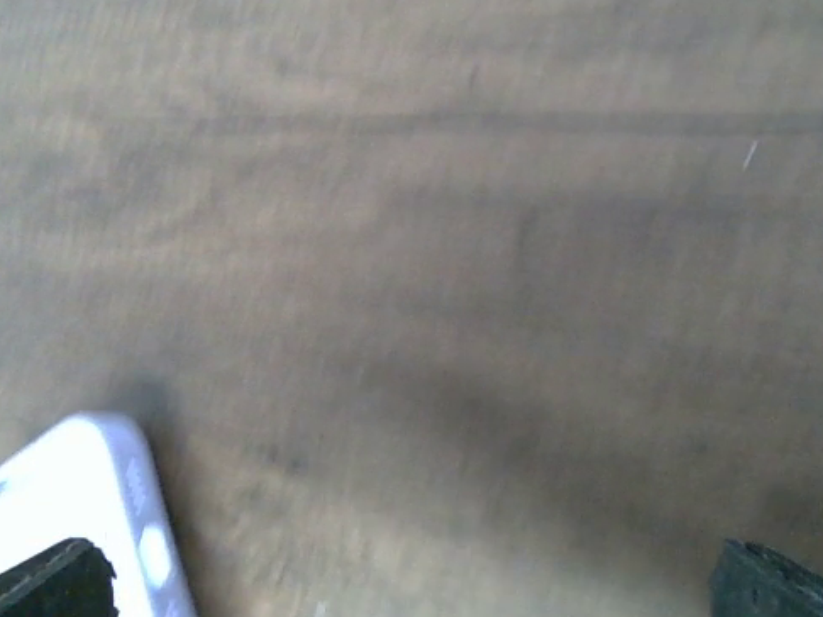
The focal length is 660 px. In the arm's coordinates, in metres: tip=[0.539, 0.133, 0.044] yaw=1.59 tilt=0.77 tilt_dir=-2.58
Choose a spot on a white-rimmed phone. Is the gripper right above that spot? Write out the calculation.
White-rimmed phone: pixel (83, 482)
Spot straight below the gripper: (476, 561)
Offset right in the picture: about -0.100 m
Offset up in the picture: about 0.013 m
Picture right, in the arm's axes = (cos(yaw), sin(yaw)) = (cos(1.59), sin(1.59)) = (-0.019, 1.000)
Picture up, in the arm's axes = (-sin(yaw), cos(yaw)) = (-1.000, -0.019)
Move = offset right * picture right + offset up * picture up = -0.100 * (-0.019, 1.000) + 0.013 * (-1.000, -0.019) = (-0.011, -0.100) m
New position = tip + move = (0.539, 0.133) + (-0.011, -0.100) = (0.528, 0.033) m
Length of the move = sqrt((-0.011)^2 + (-0.100)^2) = 0.101 m
Lined up (within 0.02 m)? 0.101 >= 0.02, so no
